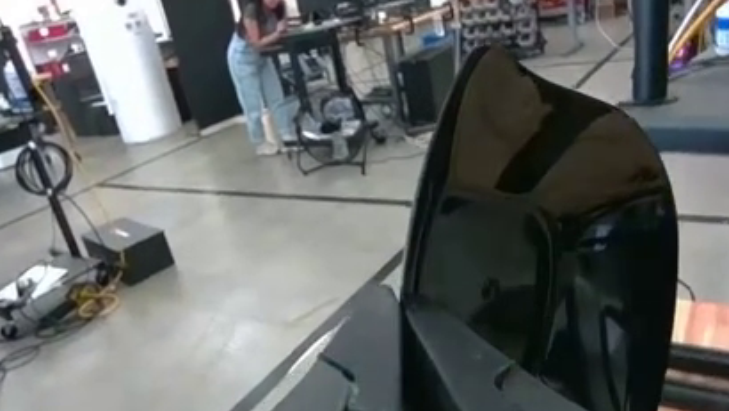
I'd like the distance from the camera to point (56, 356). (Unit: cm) 252.8 centimeters
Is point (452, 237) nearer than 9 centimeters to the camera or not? Nope
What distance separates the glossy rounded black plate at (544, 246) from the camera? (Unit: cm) 13.9 centimeters
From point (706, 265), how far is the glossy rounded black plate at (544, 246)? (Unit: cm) 247.4 centimeters
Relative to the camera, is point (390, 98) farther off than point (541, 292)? Yep
